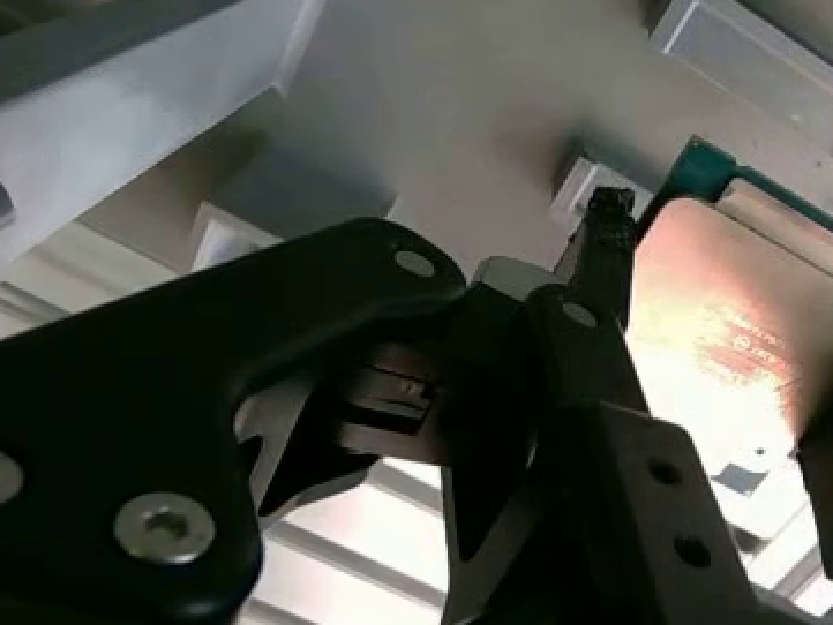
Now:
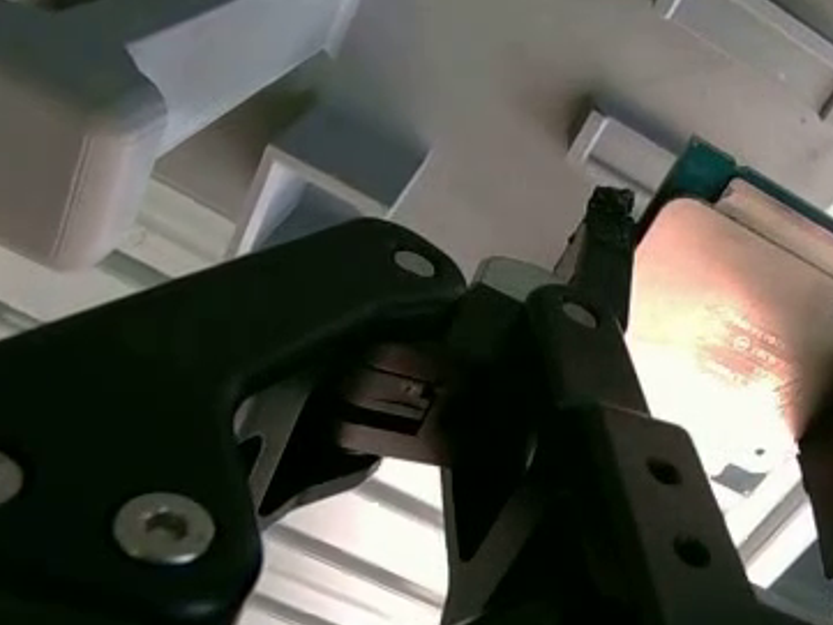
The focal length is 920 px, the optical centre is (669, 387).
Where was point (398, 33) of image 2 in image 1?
[357, 68]
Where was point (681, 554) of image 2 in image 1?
on the gripper
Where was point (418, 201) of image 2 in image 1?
hidden
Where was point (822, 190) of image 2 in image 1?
out of view
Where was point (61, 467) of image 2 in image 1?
on the gripper
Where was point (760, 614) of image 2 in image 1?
on the gripper
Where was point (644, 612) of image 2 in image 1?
on the gripper
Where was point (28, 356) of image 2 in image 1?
on the gripper
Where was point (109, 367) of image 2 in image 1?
on the gripper
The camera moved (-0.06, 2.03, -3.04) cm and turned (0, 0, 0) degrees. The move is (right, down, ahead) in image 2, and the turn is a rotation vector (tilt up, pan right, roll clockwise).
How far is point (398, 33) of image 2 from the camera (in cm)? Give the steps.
In image 1: (357, 68)
Lens distortion: small
Corrected for the turn = (357, 68) rotated by (0, 0, 0) degrees = (357, 68)
Shift in x = 357 − 398 = -41 px
Pixels from centre = 357 − 669 = -312 px
Depth = (focal length × move right − pixels from centre × move ahead) ÷ shift = (920 × (-0.06) − (-312) × (-3.04)) ÷ (-41) = (-55.2 − 948.48) ÷ (-41) = -1003.68 ÷ (-41) = 24.5 cm
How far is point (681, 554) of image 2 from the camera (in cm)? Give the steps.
In image 1: it moves with the camera, so can't triangulate
Depth ≈ 8.1 cm
